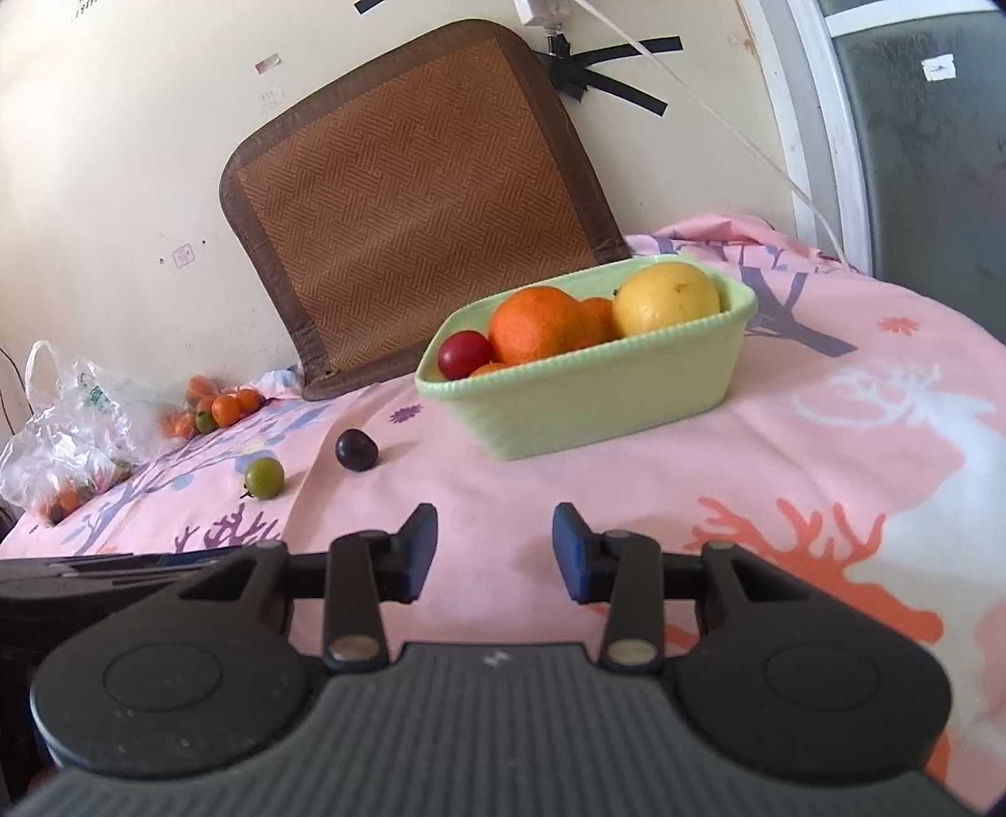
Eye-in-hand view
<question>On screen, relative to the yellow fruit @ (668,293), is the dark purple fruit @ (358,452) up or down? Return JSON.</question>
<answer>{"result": "down"}</answer>
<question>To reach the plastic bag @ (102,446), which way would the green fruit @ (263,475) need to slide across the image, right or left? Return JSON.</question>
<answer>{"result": "left"}</answer>
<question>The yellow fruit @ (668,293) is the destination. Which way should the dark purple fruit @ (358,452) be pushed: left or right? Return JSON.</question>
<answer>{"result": "right"}</answer>
